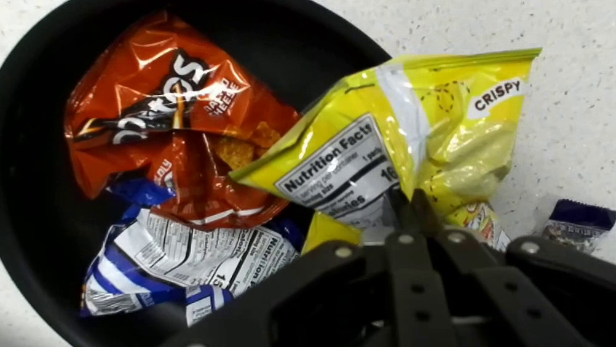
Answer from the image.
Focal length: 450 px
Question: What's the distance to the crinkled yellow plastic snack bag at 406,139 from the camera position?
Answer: around 15.6 cm

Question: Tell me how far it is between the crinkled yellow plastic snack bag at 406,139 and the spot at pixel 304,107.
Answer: around 13.5 cm

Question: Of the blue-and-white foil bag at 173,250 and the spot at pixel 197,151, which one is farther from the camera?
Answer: the blue-and-white foil bag at 173,250

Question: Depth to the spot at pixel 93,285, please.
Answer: around 28.9 cm

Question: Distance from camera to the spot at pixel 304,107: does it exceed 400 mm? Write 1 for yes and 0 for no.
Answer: 0

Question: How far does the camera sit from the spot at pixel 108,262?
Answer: around 28.9 cm

